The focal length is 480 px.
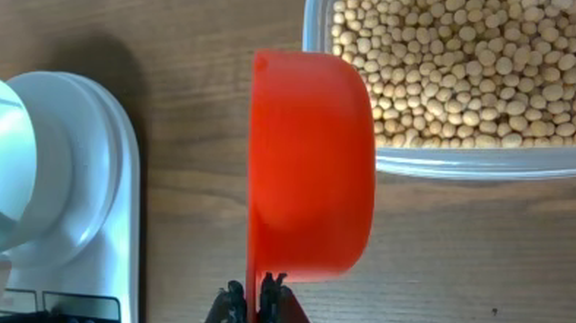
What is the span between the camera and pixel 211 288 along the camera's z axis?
0.31 m

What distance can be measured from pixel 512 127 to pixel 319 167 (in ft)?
0.51

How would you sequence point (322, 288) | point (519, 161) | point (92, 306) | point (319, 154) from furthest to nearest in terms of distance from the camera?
point (92, 306) → point (322, 288) → point (519, 161) → point (319, 154)

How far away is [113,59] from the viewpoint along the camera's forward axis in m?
0.35

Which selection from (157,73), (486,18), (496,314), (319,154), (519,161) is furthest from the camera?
(157,73)

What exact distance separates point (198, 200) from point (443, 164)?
16.9 centimetres

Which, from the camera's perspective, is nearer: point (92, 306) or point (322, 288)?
point (322, 288)

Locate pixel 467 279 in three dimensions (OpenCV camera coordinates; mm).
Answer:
(97, 65, 270)

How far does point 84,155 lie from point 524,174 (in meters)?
0.25

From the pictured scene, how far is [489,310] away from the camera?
265 mm

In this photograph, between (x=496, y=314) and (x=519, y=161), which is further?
(x=496, y=314)

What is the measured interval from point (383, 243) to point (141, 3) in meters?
0.25

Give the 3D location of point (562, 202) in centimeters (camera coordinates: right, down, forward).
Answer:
(14.2, 2.1, 26.1)

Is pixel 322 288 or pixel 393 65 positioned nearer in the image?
pixel 393 65

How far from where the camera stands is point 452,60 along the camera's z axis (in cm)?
22.9

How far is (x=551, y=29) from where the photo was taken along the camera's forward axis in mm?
220

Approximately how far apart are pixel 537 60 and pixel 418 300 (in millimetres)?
140

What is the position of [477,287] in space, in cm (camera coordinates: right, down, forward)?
(10.2, 6.8, 26.8)

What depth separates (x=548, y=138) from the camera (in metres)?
0.22

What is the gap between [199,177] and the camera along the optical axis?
321mm

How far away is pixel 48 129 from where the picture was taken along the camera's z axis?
28.4 centimetres

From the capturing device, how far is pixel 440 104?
0.754 feet

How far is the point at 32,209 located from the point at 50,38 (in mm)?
176
